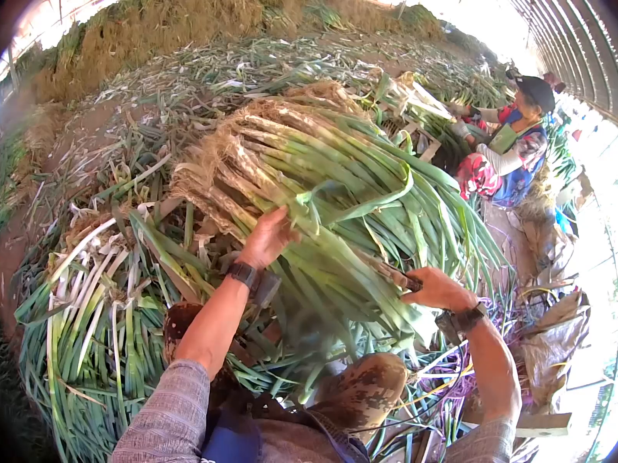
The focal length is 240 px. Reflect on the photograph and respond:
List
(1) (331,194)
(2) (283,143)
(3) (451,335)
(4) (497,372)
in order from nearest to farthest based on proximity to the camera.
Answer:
(4) (497,372), (3) (451,335), (1) (331,194), (2) (283,143)

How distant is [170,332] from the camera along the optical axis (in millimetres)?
371

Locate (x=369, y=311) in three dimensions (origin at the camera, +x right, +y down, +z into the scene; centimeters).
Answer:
(13.9, 18.4, 51.2)

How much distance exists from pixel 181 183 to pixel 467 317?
0.82m

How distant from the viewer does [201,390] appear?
23.2 centimetres

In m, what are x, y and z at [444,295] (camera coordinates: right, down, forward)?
(0.228, 0.108, 0.344)

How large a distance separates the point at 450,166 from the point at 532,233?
117.9cm

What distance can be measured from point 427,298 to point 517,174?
1.04 meters

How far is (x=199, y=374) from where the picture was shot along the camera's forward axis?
0.839ft

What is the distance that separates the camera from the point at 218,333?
339mm

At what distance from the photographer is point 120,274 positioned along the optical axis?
0.65m

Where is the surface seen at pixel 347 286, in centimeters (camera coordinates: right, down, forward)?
(8.6, 12.5, 52.4)

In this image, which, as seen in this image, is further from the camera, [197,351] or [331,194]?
[331,194]

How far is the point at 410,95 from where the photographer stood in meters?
0.97

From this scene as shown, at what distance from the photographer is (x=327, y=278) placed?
52.5 centimetres

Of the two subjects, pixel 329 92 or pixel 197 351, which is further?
pixel 329 92

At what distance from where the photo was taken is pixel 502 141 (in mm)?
813

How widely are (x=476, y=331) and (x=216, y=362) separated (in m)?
0.43

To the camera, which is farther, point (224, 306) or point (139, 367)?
point (139, 367)

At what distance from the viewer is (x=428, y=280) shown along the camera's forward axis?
383 millimetres

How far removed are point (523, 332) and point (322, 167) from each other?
1.48 m

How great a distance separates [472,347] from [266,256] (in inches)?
16.73

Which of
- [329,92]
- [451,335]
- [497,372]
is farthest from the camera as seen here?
[329,92]
